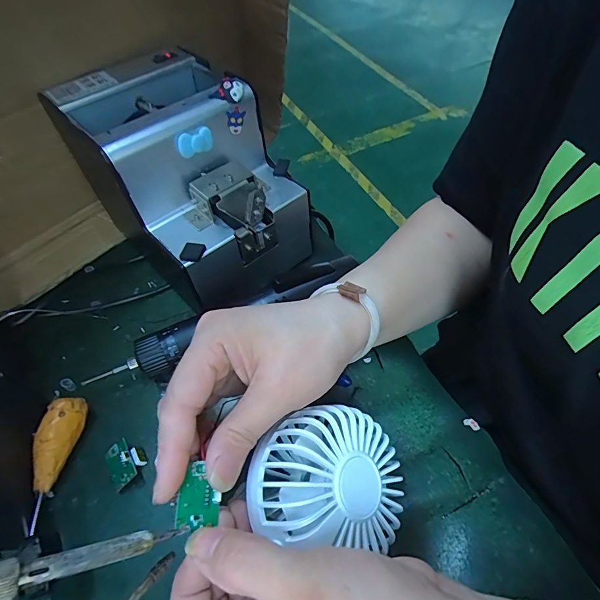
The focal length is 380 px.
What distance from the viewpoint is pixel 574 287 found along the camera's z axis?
0.628ft

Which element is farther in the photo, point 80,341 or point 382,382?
point 80,341

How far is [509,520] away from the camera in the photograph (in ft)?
0.758

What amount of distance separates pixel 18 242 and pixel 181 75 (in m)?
0.216

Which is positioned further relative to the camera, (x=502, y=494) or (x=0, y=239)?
(x=0, y=239)

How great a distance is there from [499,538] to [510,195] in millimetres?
219

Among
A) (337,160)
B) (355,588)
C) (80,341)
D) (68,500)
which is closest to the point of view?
(355,588)

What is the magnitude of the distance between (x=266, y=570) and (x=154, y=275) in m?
0.300

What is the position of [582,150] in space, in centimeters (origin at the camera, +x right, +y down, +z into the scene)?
(14.1, -7.4, 18.6)

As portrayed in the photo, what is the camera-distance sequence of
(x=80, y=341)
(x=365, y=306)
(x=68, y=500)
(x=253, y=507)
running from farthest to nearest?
(x=80, y=341), (x=68, y=500), (x=365, y=306), (x=253, y=507)

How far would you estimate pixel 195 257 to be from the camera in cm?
28.8

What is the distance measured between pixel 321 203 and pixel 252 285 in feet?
4.293

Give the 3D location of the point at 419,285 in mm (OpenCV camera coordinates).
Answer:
(88, -11, 275)

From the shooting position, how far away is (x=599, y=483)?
7.84 inches

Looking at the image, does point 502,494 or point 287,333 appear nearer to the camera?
point 287,333

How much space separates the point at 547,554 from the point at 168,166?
363 millimetres

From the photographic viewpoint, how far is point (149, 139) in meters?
0.278

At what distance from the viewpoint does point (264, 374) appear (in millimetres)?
198

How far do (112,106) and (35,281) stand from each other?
0.599 feet

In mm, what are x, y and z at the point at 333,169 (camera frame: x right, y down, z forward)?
(149, -567, 1678)

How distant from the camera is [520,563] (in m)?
0.215

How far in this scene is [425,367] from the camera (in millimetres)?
308

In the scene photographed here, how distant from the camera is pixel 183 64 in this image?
343mm
